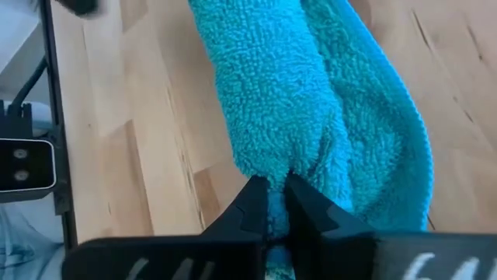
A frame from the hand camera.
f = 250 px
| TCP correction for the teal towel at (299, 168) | 0.9 cm to the right, 1.0 cm up |
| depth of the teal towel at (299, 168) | 10.1 cm |
